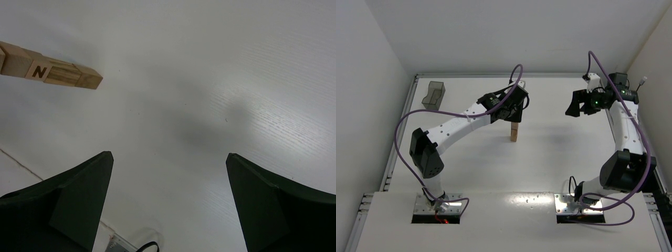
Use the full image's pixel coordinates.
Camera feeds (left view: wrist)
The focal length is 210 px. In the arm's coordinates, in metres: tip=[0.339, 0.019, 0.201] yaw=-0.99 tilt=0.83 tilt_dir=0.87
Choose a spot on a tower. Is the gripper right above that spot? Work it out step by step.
Tower: at (52, 72)
Where the gripper would land: (206, 132)
Offset right in the image: about -0.210 m
Offset up in the image: about 0.095 m
Image right, in the arm's axes = (cos(yaw), sin(yaw)) = (cos(-0.99), sin(-0.99)) = (0.549, -0.836)
Image up, in the arm's axes = (-sin(yaw), cos(yaw)) = (0.836, 0.549)
Move = offset right * image right + offset up * image up = -0.210 * (0.549, -0.836) + 0.095 * (0.836, 0.549) = (-0.036, 0.228) m
Target = tip + move = (0.339, 0.019) + (-0.036, 0.228) = (0.303, 0.247) m
Distance to move = sqrt((-0.036)^2 + 0.228^2) = 0.231 m
Lined up (within 0.02 m)? 0.231 >= 0.02, so no
